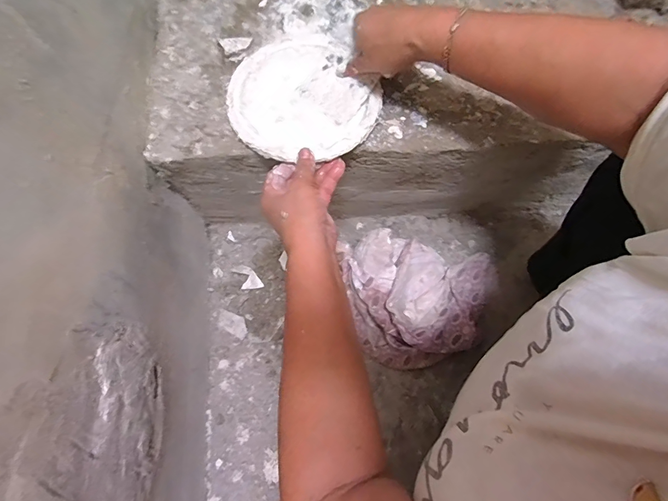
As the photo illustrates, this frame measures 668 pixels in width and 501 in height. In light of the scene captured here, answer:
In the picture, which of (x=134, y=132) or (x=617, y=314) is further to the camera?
(x=134, y=132)

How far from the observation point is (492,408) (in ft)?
0.829

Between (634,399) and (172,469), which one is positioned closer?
(634,399)

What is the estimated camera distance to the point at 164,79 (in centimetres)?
46.9

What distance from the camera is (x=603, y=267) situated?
0.283m

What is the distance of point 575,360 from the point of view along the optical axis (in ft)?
0.765

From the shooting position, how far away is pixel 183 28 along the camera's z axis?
0.497 m

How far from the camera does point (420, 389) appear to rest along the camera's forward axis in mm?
582

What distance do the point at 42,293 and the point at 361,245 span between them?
0.394 metres

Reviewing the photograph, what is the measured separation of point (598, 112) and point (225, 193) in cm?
43.0

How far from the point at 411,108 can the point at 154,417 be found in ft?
1.465

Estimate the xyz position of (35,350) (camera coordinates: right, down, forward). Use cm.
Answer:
(-20.7, 7.0, 27.7)

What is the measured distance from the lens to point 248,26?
0.497 meters

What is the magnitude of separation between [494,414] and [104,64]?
1.463 ft

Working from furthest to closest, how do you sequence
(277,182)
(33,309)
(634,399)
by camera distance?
(277,182) > (33,309) > (634,399)

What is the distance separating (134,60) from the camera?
0.426 metres

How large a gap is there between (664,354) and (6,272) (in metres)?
0.392

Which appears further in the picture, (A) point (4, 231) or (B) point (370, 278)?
(B) point (370, 278)

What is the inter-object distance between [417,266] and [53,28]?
483mm

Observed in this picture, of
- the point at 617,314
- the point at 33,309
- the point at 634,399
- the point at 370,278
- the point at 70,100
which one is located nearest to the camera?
the point at 634,399

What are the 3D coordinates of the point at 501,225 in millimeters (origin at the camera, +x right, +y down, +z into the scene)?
(292, -44, 643)

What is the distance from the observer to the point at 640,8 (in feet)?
1.420

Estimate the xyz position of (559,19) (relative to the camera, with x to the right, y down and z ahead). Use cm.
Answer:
(17.9, -18.3, 29.2)
